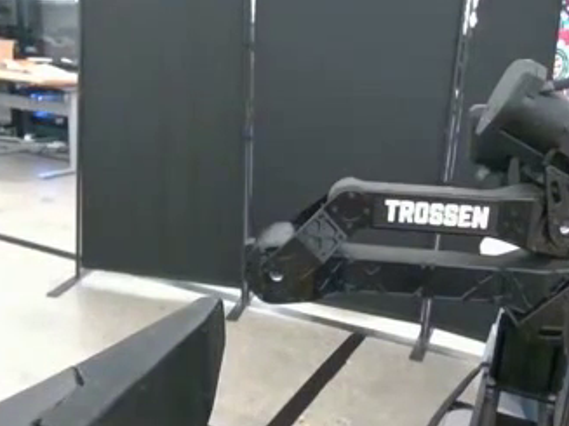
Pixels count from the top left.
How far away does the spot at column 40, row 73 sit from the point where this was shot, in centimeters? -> 431.7 cm
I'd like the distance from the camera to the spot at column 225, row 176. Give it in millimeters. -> 2180 mm
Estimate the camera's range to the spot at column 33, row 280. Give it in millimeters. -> 2622 mm
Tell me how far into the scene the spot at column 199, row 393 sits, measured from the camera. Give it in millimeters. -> 95 mm
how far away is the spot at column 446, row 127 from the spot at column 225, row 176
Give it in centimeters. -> 85.4 cm
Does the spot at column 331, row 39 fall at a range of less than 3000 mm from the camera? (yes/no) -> Yes
